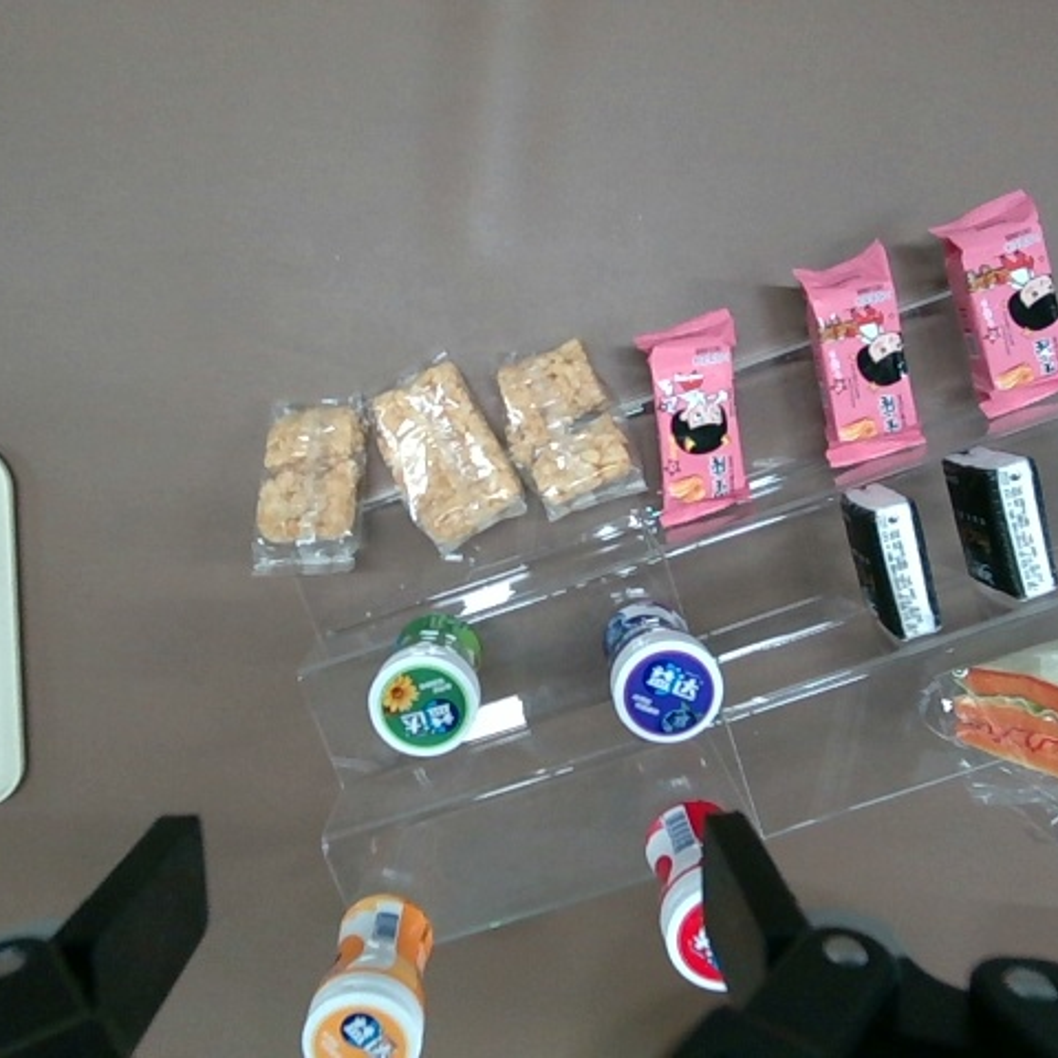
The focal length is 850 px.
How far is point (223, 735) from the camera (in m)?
0.608
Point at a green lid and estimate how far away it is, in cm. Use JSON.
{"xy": [426, 704], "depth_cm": 42.8}
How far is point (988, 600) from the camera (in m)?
0.477
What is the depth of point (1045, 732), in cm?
39.1
